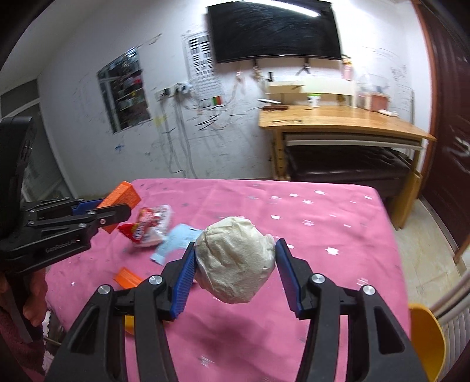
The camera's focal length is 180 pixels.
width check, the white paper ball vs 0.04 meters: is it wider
Yes.
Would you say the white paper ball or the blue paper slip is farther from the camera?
The blue paper slip.
